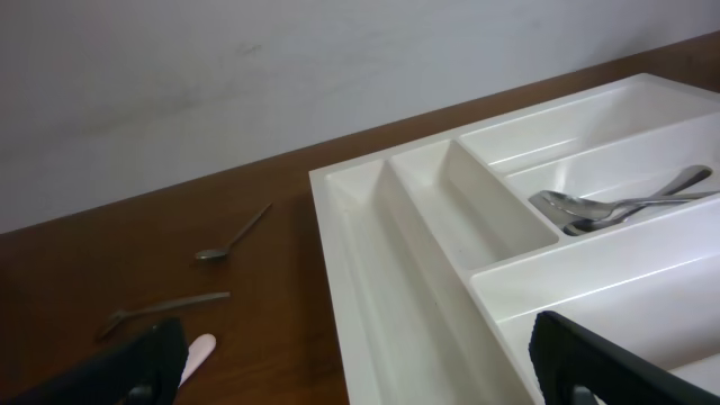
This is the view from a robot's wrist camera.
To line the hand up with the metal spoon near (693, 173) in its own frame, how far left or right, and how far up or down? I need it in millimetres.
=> 329 right, 59 down
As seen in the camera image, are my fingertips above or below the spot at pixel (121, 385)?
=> above
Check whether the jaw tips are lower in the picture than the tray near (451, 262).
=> yes
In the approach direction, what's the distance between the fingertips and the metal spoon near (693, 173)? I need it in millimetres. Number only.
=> 264
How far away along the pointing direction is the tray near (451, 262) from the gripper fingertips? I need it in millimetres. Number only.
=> 148
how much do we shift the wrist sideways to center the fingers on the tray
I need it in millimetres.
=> 65 right
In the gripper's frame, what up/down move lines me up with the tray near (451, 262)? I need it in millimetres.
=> 82 down
